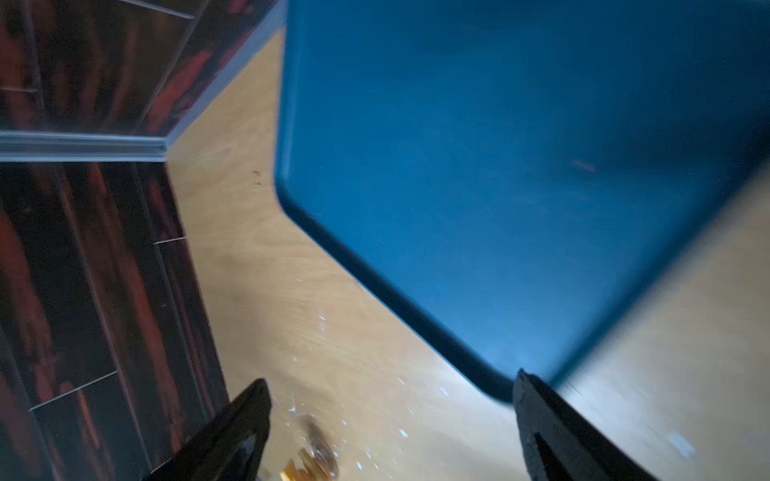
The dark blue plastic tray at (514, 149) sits 13.3cm from the gripper's fingertips.
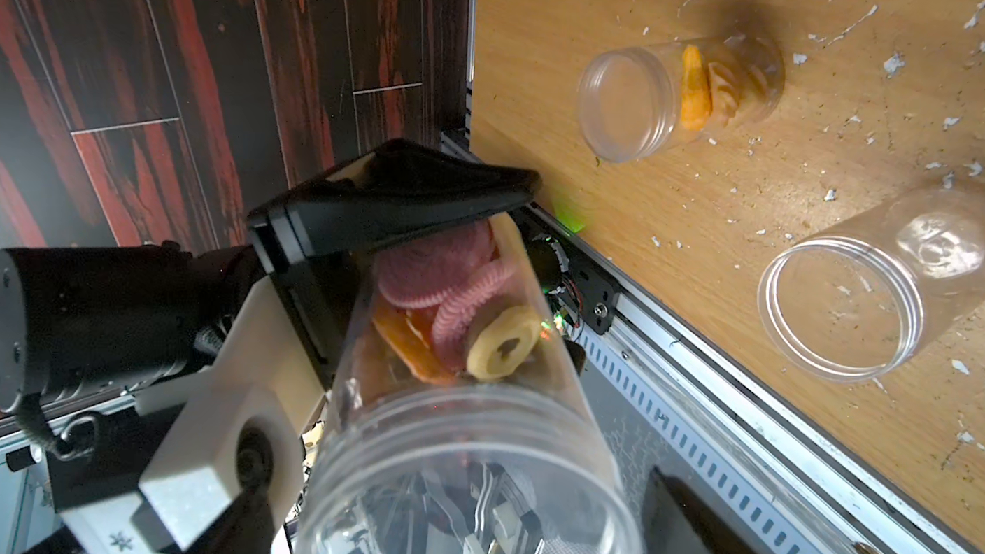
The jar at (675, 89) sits 26.1cm from the gripper's fingertips.
